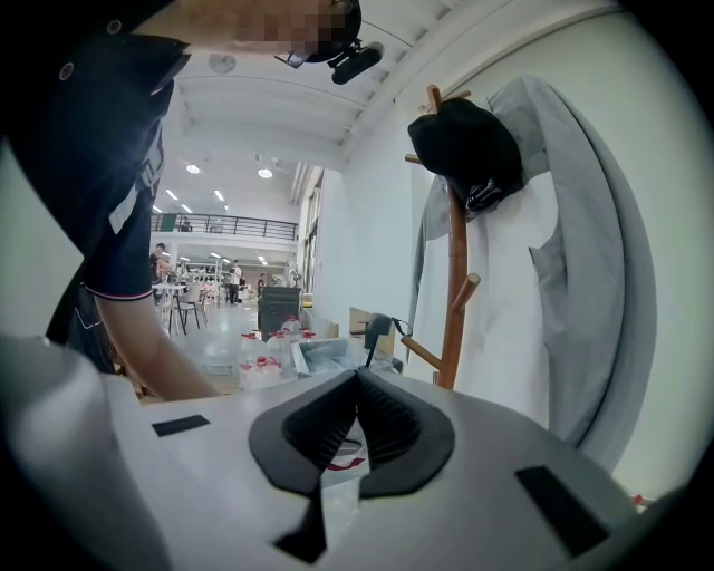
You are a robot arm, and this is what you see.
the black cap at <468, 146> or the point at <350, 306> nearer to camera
the black cap at <468, 146>
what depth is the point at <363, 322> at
About 95.8cm.
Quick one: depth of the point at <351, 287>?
Roughly 143.0cm.
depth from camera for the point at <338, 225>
187.7cm or so.
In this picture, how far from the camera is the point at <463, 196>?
The point at <463, 196> sits about 22.3cm away.
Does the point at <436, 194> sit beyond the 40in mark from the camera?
No
